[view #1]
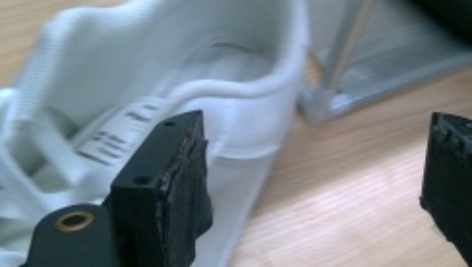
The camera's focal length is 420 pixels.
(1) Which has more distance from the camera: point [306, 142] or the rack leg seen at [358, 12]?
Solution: point [306, 142]
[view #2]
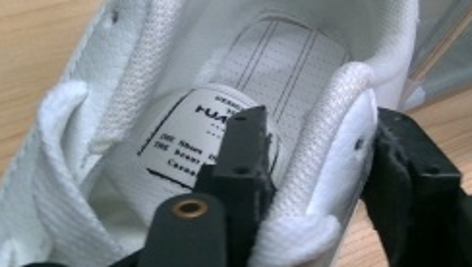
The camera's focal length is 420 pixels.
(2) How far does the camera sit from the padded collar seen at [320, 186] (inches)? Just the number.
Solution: 3.4
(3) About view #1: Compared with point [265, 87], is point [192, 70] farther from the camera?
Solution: Yes
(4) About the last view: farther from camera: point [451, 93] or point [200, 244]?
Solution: point [451, 93]
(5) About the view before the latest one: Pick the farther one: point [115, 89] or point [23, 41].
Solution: point [23, 41]
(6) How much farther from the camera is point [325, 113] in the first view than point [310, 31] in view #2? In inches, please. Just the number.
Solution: 2.3
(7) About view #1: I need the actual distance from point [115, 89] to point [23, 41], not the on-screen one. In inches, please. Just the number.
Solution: 3.6
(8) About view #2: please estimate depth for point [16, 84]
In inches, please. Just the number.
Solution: 7.2
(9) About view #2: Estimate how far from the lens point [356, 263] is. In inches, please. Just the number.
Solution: 6.5
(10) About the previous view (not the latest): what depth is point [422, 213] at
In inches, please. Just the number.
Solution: 8.8
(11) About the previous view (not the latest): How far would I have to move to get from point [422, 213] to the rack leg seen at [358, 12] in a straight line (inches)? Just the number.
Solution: 4.7
